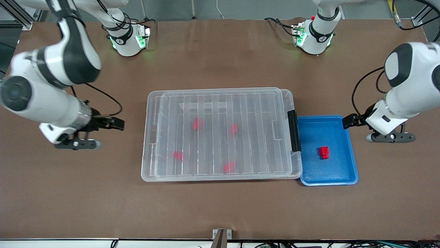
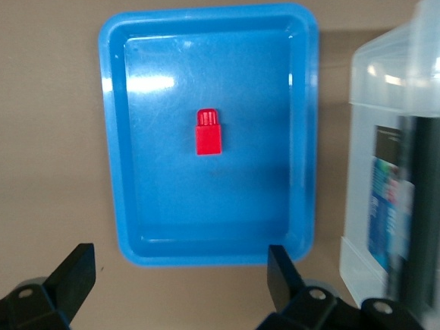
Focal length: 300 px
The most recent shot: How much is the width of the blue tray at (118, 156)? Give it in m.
0.27 m.
